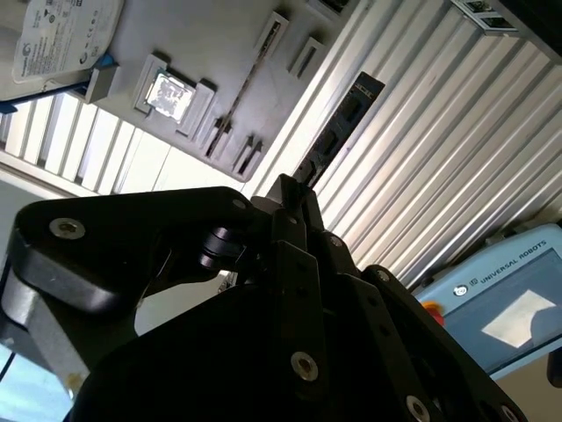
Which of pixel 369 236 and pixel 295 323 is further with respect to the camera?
pixel 369 236

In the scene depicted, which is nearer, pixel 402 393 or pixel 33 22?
pixel 402 393

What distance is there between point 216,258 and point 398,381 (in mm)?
60

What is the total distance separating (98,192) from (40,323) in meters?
0.360

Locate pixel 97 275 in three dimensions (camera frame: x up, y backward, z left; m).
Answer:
(-0.013, -0.067, 0.035)

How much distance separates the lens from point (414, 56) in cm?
32.1

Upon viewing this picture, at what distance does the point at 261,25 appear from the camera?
30.1 cm

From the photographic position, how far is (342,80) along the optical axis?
13.02 inches

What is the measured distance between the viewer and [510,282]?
1.336 feet

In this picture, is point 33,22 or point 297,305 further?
point 33,22

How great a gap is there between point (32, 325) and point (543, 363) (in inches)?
33.84

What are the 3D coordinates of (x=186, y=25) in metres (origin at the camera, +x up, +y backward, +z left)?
(0.162, -0.301, 0.082)

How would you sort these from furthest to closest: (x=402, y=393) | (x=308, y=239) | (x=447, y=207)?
(x=447, y=207)
(x=308, y=239)
(x=402, y=393)

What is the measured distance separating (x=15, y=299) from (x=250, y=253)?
0.060m

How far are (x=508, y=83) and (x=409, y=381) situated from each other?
1.198ft

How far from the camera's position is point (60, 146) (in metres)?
0.361

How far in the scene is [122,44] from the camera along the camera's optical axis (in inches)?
12.10

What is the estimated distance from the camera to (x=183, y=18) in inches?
11.74

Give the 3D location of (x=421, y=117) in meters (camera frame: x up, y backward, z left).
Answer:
(0.094, -0.348, -0.142)

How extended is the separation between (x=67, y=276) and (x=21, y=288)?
0.012 metres

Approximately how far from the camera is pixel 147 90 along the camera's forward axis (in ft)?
1.042

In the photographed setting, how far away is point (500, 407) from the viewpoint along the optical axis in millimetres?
77

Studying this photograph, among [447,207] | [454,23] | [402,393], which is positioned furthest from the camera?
[447,207]
